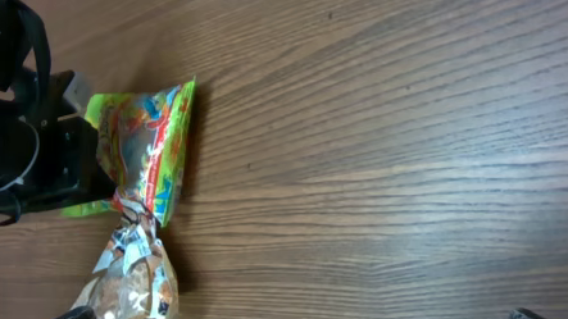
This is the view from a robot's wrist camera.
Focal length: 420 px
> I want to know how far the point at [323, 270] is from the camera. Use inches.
The point at [323, 270] sits about 13.4 in away.
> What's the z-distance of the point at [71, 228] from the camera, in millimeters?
It's 508 mm away.
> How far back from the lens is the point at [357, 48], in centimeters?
The point at [357, 48] sits about 34.6 cm away.
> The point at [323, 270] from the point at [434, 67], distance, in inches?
Somewhere around 7.2 in.
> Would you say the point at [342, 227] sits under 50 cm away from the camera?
Yes
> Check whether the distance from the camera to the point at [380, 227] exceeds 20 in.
No
